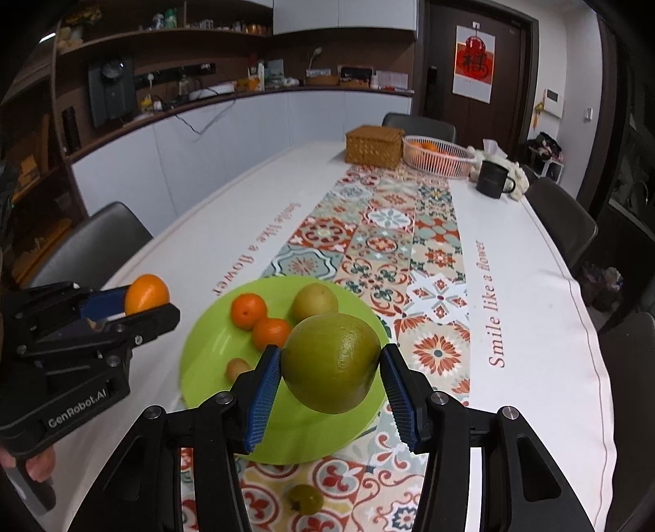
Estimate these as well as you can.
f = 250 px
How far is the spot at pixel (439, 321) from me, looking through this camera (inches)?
Estimated at 11.6 in.

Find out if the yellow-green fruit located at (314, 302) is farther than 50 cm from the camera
Nope

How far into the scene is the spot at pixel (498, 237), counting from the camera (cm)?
It's about 44.4 cm away.

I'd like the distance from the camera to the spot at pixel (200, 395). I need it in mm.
Depth: 205 mm.

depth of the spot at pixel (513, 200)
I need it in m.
Approximately 0.615 m.

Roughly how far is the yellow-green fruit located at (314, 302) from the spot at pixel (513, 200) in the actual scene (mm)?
Roughly 748 mm in a straight line.

